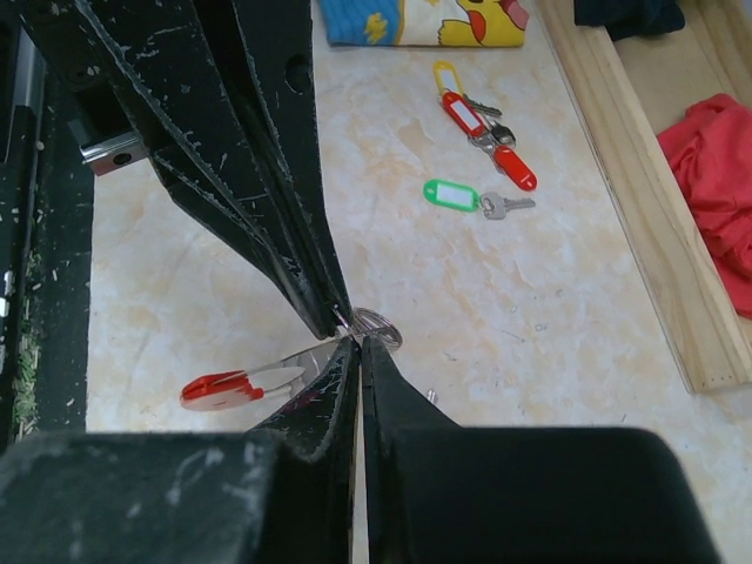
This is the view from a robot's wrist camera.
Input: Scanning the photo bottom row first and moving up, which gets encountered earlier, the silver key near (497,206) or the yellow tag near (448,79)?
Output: the silver key
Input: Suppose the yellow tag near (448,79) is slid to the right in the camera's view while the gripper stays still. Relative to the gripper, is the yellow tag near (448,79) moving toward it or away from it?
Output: away from it
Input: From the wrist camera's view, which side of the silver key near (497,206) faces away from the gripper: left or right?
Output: right
